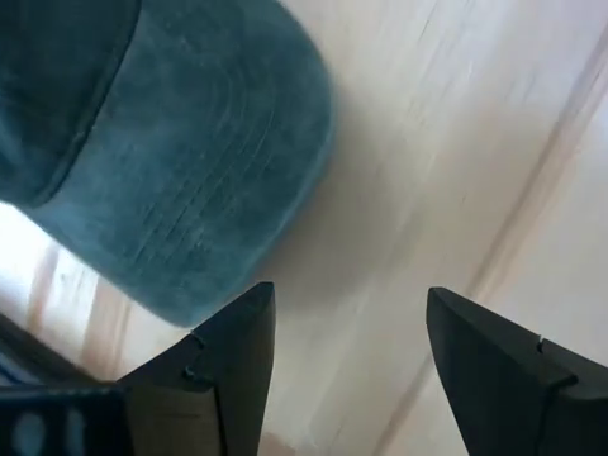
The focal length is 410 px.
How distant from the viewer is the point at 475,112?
6.49 inches

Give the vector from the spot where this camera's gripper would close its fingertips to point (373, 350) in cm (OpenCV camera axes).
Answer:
(1.9, 3.8, 8.4)

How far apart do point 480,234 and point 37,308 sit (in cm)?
27.3

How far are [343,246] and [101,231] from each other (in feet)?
0.347

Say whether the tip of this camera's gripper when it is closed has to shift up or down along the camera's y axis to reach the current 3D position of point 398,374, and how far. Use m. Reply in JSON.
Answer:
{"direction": "down", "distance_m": 0.049}

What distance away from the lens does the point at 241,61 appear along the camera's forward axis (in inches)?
6.26

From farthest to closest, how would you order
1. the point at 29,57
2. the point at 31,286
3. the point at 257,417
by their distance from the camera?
the point at 31,286 > the point at 29,57 > the point at 257,417

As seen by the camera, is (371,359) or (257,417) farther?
(371,359)

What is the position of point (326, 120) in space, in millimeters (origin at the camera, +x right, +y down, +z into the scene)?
(9, -43, 166)

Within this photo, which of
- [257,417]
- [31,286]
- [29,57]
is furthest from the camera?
[31,286]

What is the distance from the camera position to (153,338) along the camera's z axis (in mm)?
242

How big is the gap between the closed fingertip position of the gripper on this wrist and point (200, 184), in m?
0.081

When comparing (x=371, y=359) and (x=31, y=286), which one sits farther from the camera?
(x=31, y=286)

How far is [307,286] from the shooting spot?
0.655 ft

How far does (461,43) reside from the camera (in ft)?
0.538

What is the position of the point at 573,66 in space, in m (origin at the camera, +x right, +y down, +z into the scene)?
(0.103, -0.062, 0.152)

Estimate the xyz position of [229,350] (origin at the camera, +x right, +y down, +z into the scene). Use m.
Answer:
(-0.012, 0.021, 0.069)

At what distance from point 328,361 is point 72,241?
0.134 m

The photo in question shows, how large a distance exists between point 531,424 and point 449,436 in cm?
14.3

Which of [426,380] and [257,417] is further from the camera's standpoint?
[426,380]

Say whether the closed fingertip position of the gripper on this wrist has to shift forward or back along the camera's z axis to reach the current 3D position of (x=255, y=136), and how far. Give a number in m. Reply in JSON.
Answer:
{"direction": "forward", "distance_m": 0.047}

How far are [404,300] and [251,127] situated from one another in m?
0.101

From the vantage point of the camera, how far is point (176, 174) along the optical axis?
158 mm

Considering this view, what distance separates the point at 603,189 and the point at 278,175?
12.6 cm

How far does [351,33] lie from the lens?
178 millimetres

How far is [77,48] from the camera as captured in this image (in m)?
0.149

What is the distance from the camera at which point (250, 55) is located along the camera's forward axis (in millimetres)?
160
